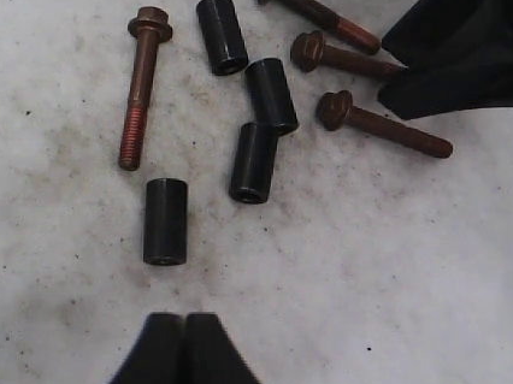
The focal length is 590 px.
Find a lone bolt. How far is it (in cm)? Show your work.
Location: (140, 84)
Opposite edges: (141, 153), (151, 6)
Span in the image = √((151 - 141)² + (153 - 6)²) = 147 px
Actual span ≈ 6.6 cm
Depth = focal length · actual span / span in the image = 590 · 6.6 / 147 = 26.5 cm
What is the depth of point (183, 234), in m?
0.24
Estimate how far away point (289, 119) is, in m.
0.27
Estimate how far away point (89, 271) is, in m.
0.24
